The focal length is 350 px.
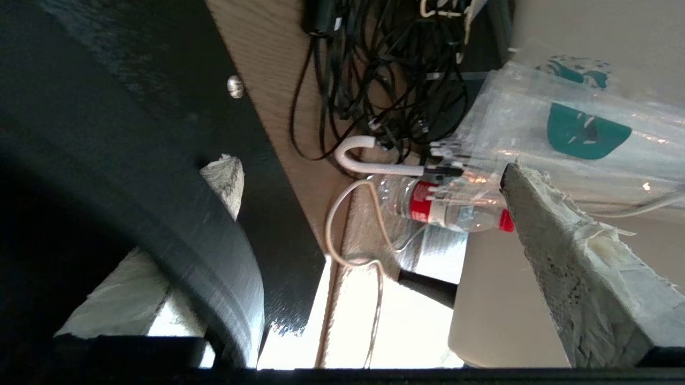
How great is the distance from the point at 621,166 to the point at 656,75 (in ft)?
0.317

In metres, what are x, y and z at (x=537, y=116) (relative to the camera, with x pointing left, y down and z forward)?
(-0.197, -0.082, 0.348)

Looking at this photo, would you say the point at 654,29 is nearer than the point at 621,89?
No

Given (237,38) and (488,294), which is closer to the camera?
(237,38)

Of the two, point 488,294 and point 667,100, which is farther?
point 488,294

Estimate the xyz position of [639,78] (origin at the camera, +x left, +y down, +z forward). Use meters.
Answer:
(-0.303, -0.122, 0.347)

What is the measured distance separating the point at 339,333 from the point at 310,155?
0.303m

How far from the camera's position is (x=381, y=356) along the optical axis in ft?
2.365

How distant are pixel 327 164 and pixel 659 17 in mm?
527

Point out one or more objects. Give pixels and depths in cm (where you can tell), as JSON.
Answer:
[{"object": "plastic bag", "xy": [578, 123], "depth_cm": 34.5}, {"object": "water bottle", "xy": [443, 205]}]

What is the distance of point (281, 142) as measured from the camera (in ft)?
1.074

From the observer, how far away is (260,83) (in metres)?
0.289

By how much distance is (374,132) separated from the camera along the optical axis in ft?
1.429

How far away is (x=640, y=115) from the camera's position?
34.1 cm

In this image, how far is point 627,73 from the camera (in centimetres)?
34.9

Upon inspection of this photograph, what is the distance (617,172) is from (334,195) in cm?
31.5

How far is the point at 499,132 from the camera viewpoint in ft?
1.181

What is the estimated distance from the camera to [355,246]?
0.509m
